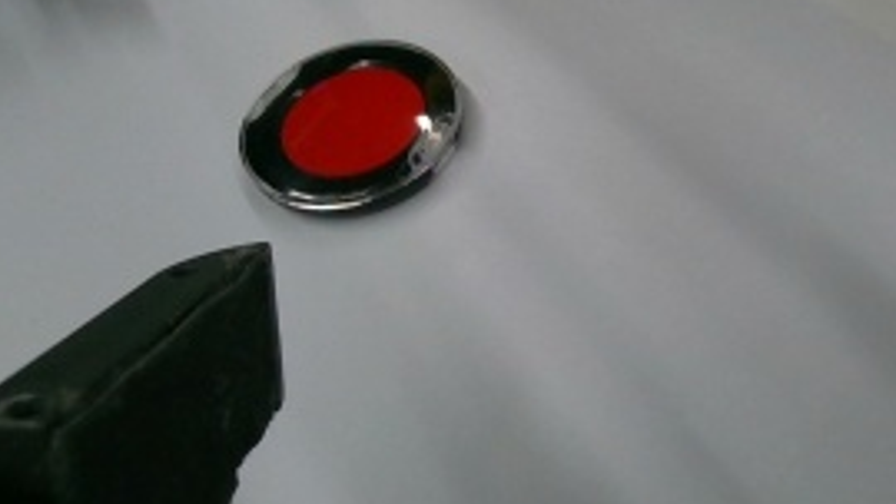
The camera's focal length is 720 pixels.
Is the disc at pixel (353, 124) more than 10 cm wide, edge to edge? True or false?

false

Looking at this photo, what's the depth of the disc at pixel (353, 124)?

Estimated at 19.8 cm.

